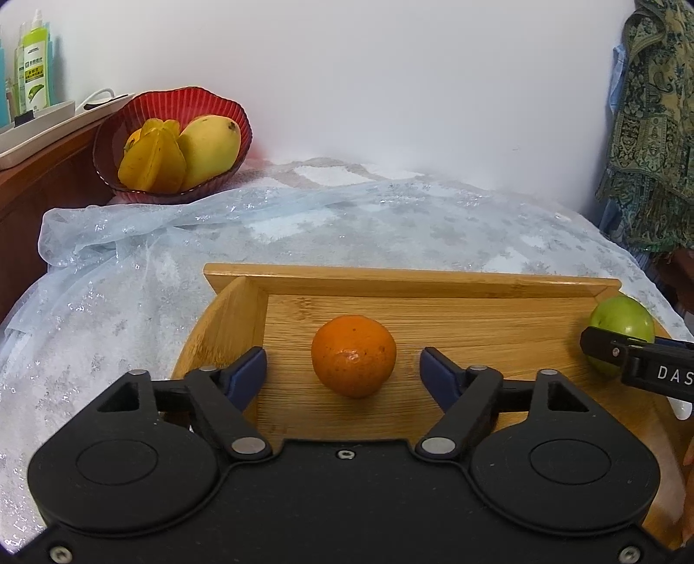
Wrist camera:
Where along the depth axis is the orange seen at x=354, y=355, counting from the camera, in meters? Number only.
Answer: 0.141
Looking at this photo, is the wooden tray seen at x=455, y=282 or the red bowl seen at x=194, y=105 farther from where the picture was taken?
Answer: red bowl
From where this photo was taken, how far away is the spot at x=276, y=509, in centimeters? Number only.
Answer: 4.3
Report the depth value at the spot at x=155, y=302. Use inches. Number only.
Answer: 7.7
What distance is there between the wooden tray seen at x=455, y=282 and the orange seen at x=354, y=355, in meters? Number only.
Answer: 0.106
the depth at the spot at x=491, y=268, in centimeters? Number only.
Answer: 28.1
